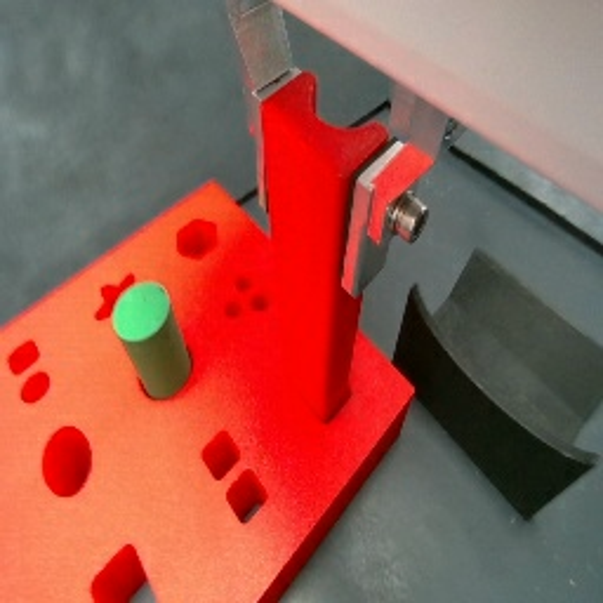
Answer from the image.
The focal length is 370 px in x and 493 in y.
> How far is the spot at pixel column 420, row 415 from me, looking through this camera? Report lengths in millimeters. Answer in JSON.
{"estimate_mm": 283}
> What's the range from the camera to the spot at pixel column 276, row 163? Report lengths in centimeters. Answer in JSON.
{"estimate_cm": 13}
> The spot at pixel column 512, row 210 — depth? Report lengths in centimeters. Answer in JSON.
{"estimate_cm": 39}
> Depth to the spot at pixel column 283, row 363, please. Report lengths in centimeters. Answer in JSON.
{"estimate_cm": 23}
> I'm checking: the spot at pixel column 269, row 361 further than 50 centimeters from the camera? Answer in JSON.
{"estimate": false}
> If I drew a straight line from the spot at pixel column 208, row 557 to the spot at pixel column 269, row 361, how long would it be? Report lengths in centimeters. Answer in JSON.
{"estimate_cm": 10}
